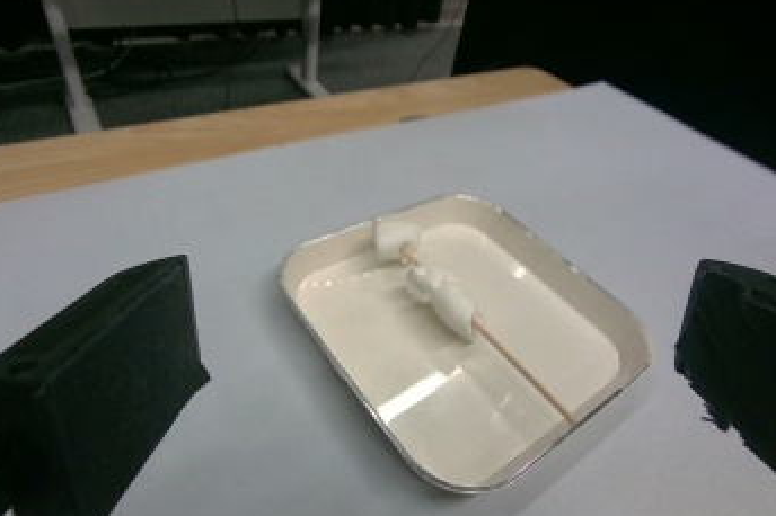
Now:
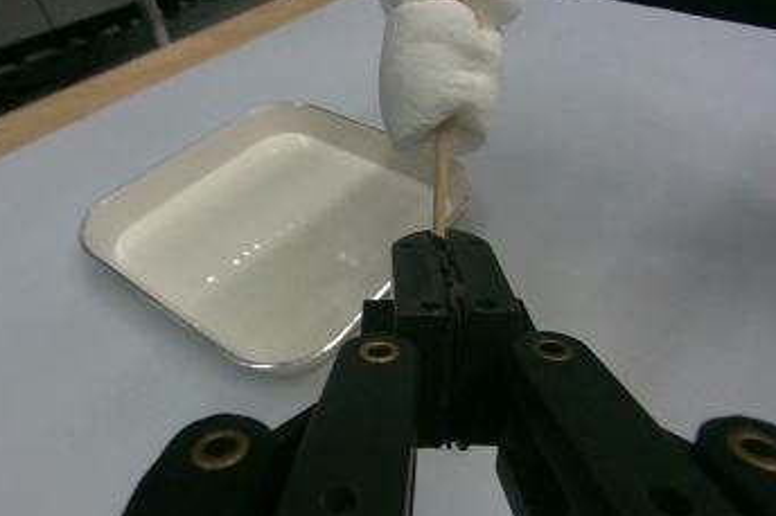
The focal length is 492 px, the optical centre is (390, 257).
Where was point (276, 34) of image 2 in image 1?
[464, 117]
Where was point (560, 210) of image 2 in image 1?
hidden
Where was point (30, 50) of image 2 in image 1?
[196, 31]
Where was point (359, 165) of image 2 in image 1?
[536, 288]
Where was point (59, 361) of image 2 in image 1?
[234, 391]
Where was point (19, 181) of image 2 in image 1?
[220, 189]
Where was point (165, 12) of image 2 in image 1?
[322, 34]
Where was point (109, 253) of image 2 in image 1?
[295, 295]
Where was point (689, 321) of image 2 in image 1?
out of view
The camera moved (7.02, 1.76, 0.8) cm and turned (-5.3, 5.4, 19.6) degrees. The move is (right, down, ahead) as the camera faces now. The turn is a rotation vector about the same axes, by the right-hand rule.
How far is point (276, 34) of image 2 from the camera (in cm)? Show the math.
In image 1: (464, 117)
Lens distortion: small
Without the rotation = (464, 117) rotated by (5.3, -5.4, -19.6) degrees = (359, 59)
Disparity in x = 359 - 276 = 83 px
Pixels from centre = 359 - 390 = -31 px
Depth = (focal length * move right - pixels from centre * move ahead) / disparity = (492 * 7.02 - (-31) * 0.8) / 83 = (3453.84 - (-24.8)) / 83 = 3478.64 / 83 = 41.9 cm
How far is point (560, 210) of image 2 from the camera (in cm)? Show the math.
In image 1: hidden, so can't triangulate
Depth by eye ~ 25.6 cm
